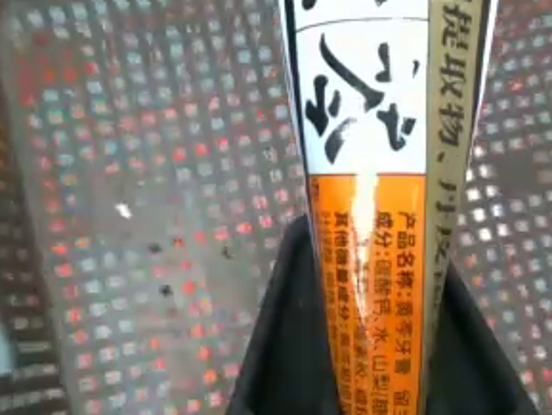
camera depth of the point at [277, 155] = 315 millimeters
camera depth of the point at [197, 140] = 316 millimeters
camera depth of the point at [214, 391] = 290 millimeters
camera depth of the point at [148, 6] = 330 millimeters
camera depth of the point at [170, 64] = 324 millimeters
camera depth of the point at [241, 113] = 320 millimeters
